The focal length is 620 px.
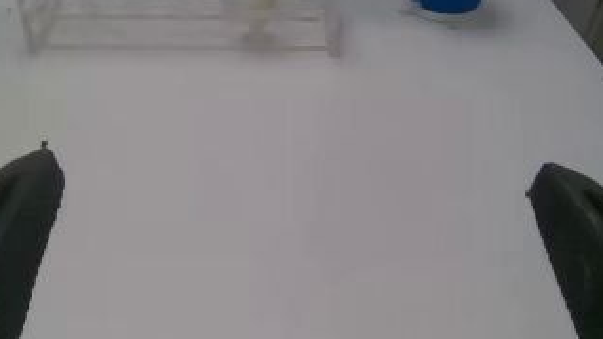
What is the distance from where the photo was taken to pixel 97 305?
28.9 cm

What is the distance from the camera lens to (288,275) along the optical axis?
0.313 metres

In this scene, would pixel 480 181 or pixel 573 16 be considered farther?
pixel 573 16

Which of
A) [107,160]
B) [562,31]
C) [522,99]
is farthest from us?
[562,31]

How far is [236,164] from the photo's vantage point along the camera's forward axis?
0.374 meters

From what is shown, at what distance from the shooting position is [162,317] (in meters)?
0.288

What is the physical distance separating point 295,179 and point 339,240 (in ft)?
0.175

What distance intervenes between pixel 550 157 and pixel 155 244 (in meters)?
0.249

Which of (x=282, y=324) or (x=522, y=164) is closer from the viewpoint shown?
(x=282, y=324)

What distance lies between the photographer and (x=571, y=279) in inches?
4.29

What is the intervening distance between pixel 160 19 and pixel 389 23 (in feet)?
0.606

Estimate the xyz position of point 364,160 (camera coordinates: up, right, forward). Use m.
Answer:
(0.005, 0.037, 0.385)

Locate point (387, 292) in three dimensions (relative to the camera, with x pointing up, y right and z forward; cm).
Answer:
(-6.1, 4.2, 30.9)

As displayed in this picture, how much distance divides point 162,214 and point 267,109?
11.6 centimetres

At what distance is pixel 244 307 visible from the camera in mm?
295

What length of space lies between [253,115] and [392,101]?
0.097 m

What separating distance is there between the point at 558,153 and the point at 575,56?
0.426 feet

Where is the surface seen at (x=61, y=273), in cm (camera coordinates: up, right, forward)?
(-5.3, -12.2, 30.2)

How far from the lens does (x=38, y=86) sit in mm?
425

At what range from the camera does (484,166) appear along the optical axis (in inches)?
15.30

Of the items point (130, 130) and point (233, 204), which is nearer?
point (233, 204)

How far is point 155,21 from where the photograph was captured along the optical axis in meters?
0.474

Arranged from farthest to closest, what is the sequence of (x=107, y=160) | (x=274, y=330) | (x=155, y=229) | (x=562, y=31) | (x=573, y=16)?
(x=573, y=16) > (x=562, y=31) > (x=107, y=160) > (x=155, y=229) > (x=274, y=330)
